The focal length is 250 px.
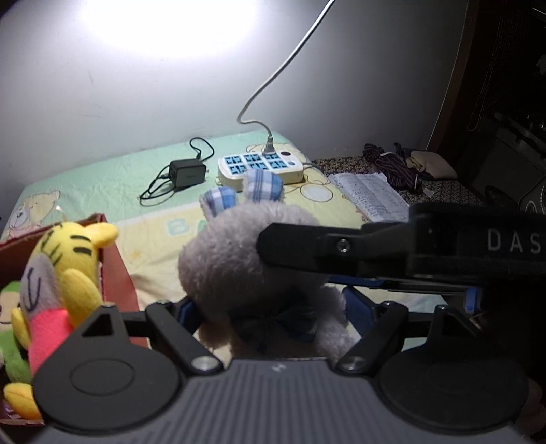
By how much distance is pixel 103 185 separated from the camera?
44.1 centimetres

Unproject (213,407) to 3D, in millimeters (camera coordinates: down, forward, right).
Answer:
(40, 44, -15)

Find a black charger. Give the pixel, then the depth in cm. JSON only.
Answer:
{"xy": [186, 172], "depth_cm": 43.7}

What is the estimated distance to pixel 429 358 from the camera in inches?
2.23

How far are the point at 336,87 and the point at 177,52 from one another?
0.490 metres

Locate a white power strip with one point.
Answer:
(259,164)

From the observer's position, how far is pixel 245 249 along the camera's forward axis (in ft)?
0.348

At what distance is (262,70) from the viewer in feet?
1.885

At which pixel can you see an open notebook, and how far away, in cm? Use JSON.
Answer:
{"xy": [372, 196], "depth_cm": 70.7}

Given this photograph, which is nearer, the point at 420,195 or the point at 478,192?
the point at 420,195

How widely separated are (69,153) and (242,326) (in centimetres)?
65.6

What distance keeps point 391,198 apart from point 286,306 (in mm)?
719

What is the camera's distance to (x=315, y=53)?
0.595m

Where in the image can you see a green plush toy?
(10, 304)

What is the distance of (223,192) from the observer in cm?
18.0

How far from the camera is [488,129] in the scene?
4.881 ft

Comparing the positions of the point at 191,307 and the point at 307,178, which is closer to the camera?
the point at 191,307

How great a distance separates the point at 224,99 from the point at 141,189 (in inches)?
12.51

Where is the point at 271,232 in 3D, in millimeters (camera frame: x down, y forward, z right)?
(2, 100, -4)

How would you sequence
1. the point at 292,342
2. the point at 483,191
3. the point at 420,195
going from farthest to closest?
the point at 483,191 → the point at 420,195 → the point at 292,342

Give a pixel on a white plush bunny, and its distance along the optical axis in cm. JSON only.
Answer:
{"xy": [232, 253], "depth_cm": 10.5}

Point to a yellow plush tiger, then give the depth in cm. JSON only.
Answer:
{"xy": [68, 253], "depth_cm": 13.5}

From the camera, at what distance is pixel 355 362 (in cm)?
6.1
